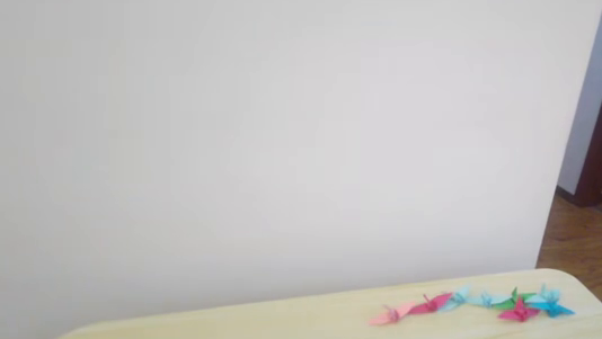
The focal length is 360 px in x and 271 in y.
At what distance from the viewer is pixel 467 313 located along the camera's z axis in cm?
50.1

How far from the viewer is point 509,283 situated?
519 millimetres

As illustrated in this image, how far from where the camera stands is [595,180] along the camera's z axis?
1863 millimetres

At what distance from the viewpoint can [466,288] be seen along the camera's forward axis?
53.9 cm

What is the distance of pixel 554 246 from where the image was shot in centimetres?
156.5
